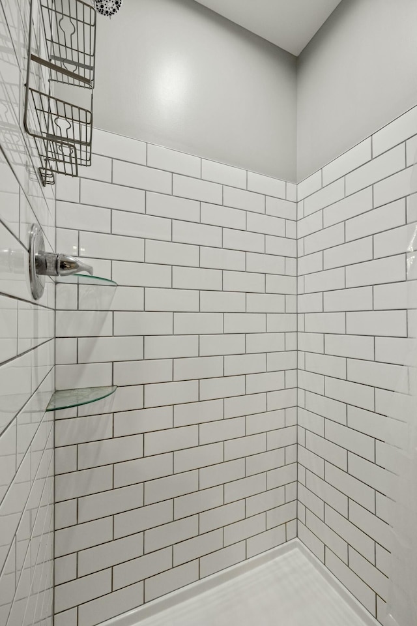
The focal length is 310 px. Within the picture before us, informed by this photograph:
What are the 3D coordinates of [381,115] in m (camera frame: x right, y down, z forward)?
(0.62, -0.71, 1.10)

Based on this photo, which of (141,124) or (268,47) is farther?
(268,47)

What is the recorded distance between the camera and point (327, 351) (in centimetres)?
131

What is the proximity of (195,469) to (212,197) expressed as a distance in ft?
3.69

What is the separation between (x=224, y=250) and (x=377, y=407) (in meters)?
0.83

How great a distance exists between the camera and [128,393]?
3.72 ft

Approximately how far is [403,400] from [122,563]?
1.12m

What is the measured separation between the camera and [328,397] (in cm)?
130

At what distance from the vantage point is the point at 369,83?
3.76 ft

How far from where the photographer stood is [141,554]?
3.76 feet

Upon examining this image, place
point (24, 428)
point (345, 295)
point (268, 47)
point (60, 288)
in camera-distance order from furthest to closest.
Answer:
point (268, 47) → point (345, 295) → point (60, 288) → point (24, 428)

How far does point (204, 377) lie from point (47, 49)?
116cm

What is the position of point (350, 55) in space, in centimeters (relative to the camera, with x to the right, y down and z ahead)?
(57, -103, 123)

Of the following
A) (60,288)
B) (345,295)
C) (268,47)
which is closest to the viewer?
(60,288)

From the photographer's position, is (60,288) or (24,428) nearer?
(24,428)

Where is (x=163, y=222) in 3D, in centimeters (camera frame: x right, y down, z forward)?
(-17, -35, 120)

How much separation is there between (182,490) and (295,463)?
592 mm

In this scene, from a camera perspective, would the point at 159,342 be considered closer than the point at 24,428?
No

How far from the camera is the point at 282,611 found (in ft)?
3.86

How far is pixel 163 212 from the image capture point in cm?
120

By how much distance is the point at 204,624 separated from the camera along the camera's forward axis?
1.13 m

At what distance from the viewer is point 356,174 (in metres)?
1.19

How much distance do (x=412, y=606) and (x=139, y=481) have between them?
0.87m
